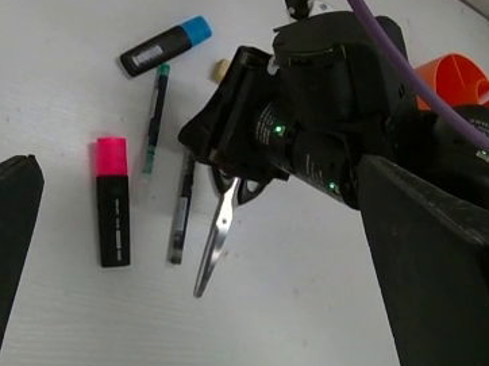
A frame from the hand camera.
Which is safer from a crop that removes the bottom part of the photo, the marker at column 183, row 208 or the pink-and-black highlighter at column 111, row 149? the pink-and-black highlighter
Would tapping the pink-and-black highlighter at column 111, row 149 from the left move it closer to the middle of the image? yes
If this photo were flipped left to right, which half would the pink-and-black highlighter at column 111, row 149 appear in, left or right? right
